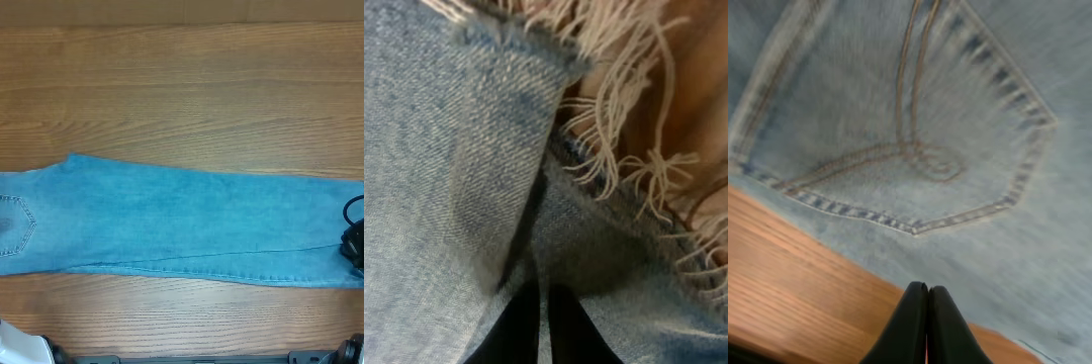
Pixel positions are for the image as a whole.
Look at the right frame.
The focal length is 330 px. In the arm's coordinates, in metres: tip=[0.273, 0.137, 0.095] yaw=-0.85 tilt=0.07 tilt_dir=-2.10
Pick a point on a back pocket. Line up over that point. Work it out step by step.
Back pocket: pixel (898, 142)
Where the gripper would land: (924, 147)
Gap right in the image ~ -0.014 m
Gap up in the image ~ 0.003 m
Image right, in the arm's axes = (cos(yaw), sin(yaw)) = (cos(-0.85), sin(-0.85)) = (0.660, -0.751)
Image up, in the arm's axes = (-sin(yaw), cos(yaw)) = (0.751, 0.660)
Move = gap right * image right + gap up * image up = -0.014 * (0.660, -0.751) + 0.003 * (0.751, 0.660) = (-0.007, 0.012) m
Goal = tip + move = (0.273, 0.137) + (-0.007, 0.012) = (0.266, 0.149) m
Length of the move = sqrt((-0.007)**2 + 0.012**2) = 0.014 m
Lined up before moving (within 0.02 m)? 0.014 < 0.02, so yes
